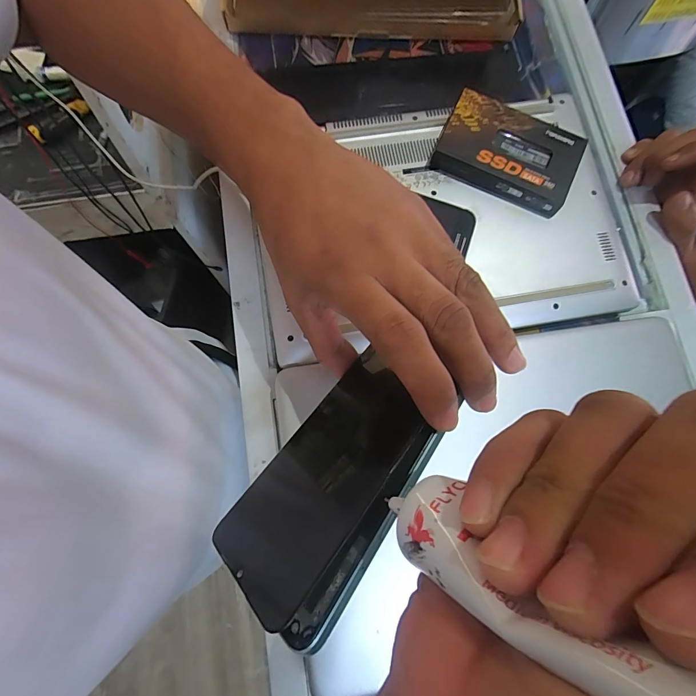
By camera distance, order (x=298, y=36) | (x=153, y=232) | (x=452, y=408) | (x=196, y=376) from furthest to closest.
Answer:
1. (x=153, y=232)
2. (x=298, y=36)
3. (x=196, y=376)
4. (x=452, y=408)

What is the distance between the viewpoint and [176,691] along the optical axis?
1.14 metres

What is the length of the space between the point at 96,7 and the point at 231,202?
5.49 inches

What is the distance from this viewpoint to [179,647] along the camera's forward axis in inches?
45.51

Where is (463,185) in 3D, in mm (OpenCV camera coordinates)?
(101, -143, 314)

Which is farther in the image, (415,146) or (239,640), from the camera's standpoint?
(239,640)

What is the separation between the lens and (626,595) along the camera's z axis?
6.5 cm

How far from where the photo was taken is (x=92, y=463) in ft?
0.59

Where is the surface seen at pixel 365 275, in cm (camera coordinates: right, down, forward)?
(0.7, -3.1, 15.4)

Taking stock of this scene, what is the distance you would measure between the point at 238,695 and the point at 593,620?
5.076 feet

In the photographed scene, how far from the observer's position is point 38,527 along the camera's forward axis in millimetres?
148

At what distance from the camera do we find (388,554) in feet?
0.96

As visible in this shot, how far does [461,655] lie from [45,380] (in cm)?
19.4

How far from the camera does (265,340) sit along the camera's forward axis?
11.91 inches

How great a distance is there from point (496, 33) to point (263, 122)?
1.031 ft

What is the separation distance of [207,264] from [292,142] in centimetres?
79.7

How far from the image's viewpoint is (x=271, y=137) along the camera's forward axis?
18.8 centimetres

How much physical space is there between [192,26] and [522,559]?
298mm

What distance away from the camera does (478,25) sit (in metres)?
0.35

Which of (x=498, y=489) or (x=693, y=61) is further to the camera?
(x=693, y=61)

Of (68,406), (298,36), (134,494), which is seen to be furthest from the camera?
(298,36)

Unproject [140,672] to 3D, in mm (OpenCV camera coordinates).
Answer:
(-653, 1021, 1125)

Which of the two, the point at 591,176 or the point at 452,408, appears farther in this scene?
the point at 591,176
